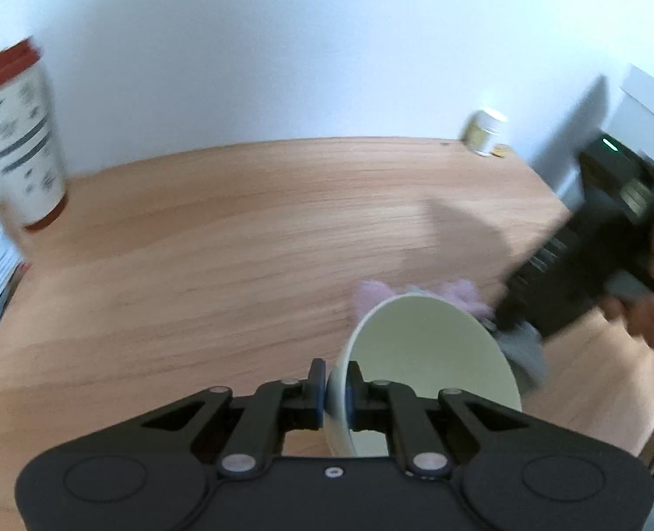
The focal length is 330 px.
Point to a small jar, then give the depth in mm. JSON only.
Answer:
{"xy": [485, 131], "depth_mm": 405}

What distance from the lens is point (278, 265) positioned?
0.258 metres

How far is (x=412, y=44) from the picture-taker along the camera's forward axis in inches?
12.07

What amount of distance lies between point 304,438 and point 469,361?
108mm

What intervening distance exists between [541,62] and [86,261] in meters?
0.629

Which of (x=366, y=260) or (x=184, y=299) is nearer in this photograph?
(x=184, y=299)

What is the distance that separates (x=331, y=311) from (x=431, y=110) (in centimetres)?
32.3

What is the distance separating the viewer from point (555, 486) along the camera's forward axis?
0.128 ft

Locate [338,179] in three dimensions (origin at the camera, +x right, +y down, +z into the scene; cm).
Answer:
(1.2, -9.1, 33.8)

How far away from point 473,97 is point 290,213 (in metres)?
0.323

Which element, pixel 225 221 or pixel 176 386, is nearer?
pixel 176 386

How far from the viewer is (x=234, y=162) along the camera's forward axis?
1.086 ft

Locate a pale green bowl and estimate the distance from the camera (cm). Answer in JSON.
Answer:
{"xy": [423, 359], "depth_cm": 16.5}

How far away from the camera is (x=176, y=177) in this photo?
0.305 m

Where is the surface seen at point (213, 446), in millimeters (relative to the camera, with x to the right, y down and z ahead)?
(-29, 45, 70)

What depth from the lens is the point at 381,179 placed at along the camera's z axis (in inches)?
13.77

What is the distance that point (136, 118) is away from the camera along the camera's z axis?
275mm

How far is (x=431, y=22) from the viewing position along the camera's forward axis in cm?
28.3

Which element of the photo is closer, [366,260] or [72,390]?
[72,390]

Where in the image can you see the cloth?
(463, 296)
